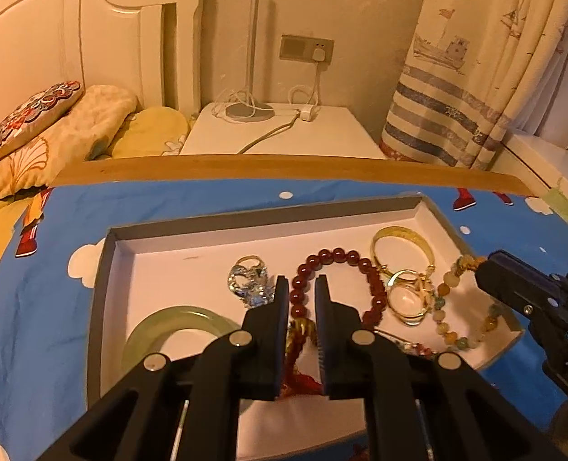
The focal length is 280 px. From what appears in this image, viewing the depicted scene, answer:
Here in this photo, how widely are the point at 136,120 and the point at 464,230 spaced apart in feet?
2.86

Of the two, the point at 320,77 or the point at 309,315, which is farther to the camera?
the point at 320,77

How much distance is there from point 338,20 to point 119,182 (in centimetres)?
85.5

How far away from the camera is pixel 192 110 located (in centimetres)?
84.5

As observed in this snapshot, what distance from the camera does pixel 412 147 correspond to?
26.74 inches

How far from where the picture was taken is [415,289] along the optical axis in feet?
0.67

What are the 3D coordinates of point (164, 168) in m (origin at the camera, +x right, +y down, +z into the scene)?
(-0.142, -0.071, 0.304)

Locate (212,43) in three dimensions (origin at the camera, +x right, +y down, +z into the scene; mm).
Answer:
(-246, -603, 742)

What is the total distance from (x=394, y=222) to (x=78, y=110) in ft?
2.77

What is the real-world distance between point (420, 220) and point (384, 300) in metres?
0.12

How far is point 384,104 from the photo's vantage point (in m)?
0.94

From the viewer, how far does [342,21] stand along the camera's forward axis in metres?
0.72

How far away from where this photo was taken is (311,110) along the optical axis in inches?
31.14

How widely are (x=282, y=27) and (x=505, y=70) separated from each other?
2.210ft

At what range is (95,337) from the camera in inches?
5.33

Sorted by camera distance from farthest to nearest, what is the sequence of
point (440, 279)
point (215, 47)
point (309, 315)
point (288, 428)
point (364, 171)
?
1. point (215, 47)
2. point (364, 171)
3. point (440, 279)
4. point (309, 315)
5. point (288, 428)

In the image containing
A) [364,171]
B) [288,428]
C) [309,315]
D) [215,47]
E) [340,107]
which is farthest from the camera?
[340,107]

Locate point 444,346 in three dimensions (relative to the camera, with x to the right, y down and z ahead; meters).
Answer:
(0.119, 0.089, 0.172)

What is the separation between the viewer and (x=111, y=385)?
129 millimetres

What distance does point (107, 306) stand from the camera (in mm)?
160

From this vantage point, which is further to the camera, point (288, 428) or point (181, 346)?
point (181, 346)

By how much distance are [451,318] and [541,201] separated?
390 millimetres

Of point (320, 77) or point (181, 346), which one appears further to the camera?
point (320, 77)
